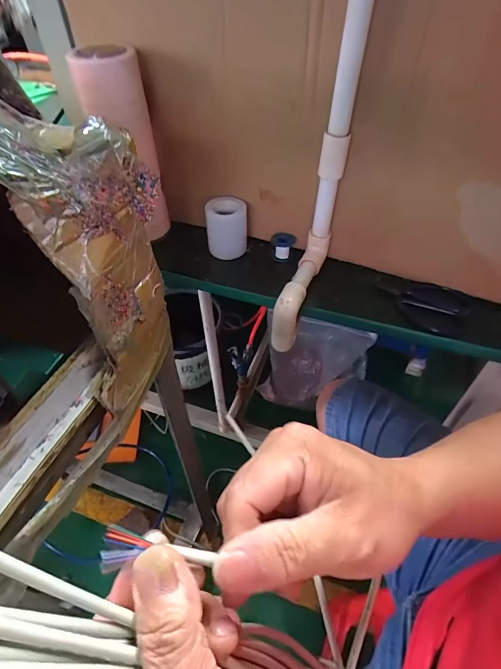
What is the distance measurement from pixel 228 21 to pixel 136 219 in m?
0.21

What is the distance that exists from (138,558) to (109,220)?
231 mm

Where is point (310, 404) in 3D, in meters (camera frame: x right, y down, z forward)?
(0.163, 0.188, 1.065)

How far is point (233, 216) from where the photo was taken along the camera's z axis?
46.2 cm

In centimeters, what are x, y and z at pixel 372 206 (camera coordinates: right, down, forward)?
(13.1, -13.7, 42.1)

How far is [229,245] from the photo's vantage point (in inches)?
19.27

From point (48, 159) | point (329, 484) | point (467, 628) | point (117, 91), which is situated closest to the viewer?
point (329, 484)

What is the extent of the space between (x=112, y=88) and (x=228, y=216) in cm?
16.6

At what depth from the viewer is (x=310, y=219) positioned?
18.75 inches

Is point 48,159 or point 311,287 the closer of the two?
point 48,159

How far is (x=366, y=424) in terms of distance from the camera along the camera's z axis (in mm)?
556

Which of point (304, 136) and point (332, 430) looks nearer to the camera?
point (304, 136)

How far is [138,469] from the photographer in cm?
104.2

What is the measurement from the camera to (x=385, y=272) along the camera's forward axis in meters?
0.48

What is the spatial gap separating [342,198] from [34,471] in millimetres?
387

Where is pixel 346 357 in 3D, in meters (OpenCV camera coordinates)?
(0.237, 0.058, 0.969)

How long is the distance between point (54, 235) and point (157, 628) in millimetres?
251

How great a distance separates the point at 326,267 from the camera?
50.1cm

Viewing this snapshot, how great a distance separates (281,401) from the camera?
3.588 ft

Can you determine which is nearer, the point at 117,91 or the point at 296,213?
the point at 117,91

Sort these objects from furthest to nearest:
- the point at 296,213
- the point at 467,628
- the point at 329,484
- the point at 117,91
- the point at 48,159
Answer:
the point at 296,213 → the point at 117,91 → the point at 467,628 → the point at 48,159 → the point at 329,484

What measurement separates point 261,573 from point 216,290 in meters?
0.35

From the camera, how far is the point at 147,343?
1.224ft
